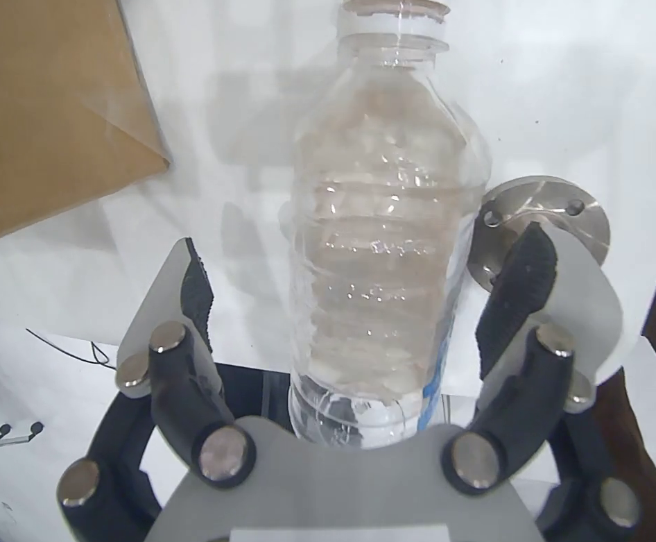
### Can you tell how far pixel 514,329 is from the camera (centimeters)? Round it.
9 centimetres

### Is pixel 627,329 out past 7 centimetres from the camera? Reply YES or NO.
YES

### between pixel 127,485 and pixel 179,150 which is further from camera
pixel 179,150

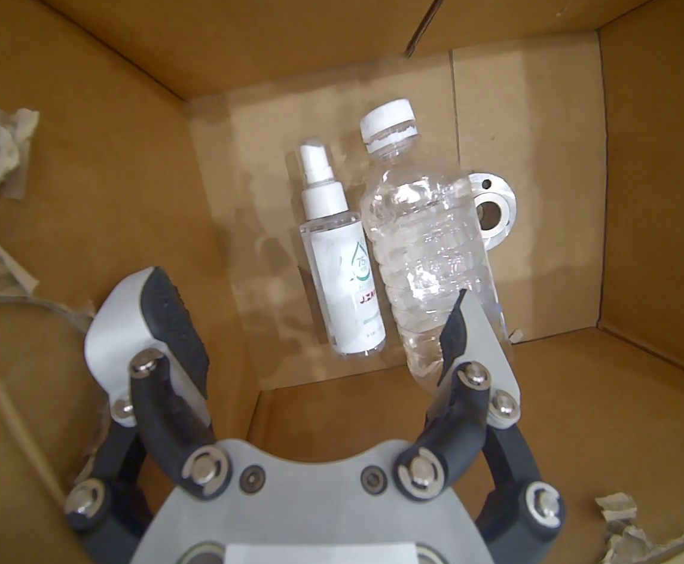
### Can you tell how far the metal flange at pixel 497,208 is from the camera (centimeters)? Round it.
20 centimetres

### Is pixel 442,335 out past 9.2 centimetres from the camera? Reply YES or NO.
YES

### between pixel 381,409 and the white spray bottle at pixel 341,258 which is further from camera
pixel 381,409

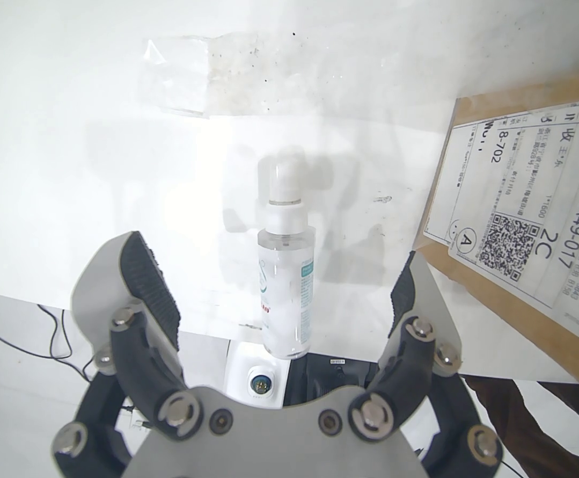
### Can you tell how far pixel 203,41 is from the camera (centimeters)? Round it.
15 centimetres

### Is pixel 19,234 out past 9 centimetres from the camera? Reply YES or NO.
YES

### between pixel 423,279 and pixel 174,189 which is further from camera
pixel 174,189

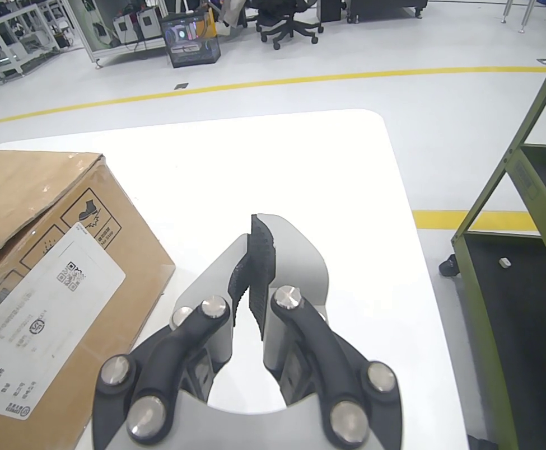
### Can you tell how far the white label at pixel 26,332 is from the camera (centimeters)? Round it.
16 centimetres

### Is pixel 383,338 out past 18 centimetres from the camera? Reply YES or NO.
YES

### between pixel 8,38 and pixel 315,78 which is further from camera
pixel 8,38

